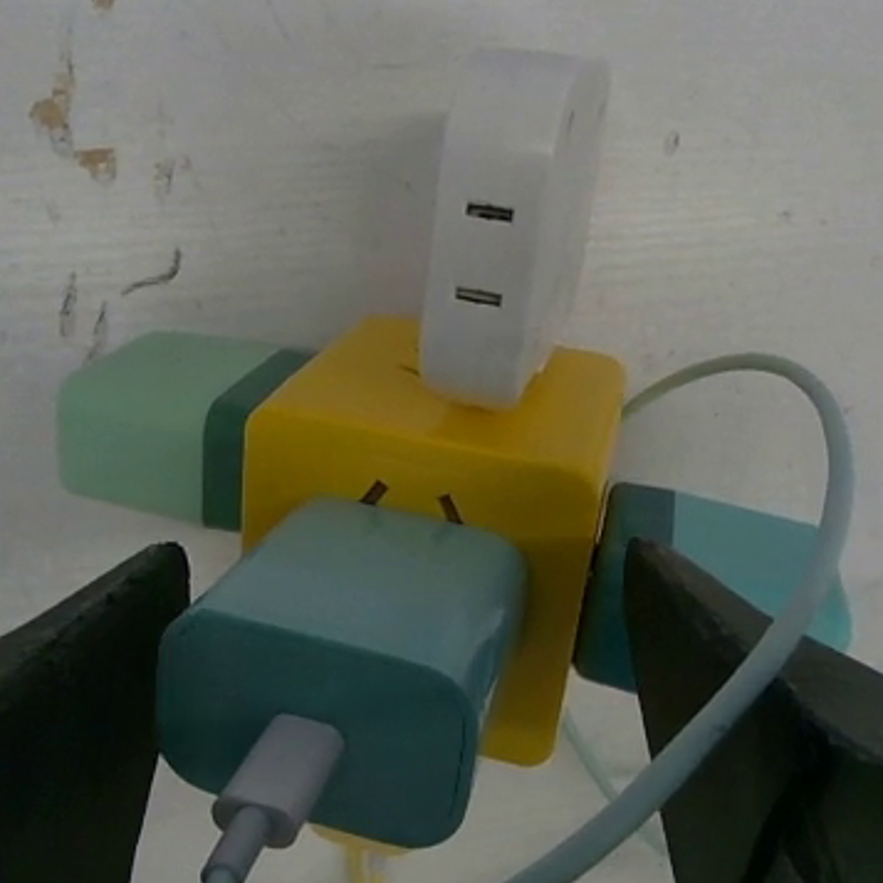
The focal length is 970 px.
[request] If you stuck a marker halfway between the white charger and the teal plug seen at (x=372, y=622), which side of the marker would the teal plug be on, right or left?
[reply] left
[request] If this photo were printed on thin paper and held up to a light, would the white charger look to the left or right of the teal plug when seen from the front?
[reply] right
